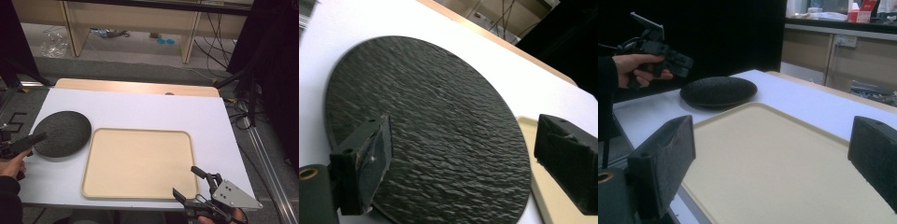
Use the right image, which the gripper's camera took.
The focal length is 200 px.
Less than 0.6m between the lens and the tray at (x=765, y=158)? Reply YES or NO. YES
Tell me how far into the scene pixel (x=810, y=17) sits, measured from the camera. 1.245m
Give the depth of pixel (x=687, y=89) relative to the camera. 0.572m
What's the depth to pixel (x=755, y=140)? 0.379m
Tell me the distance from the viewpoint to pixel (x=627, y=93). 0.648m
How far into the scene is the plate at (x=719, y=90), counting from the camera? 0.589m
How far apart, point to point, are the plate at (x=719, y=90) and the tray at (x=765, y=158)? 0.311m
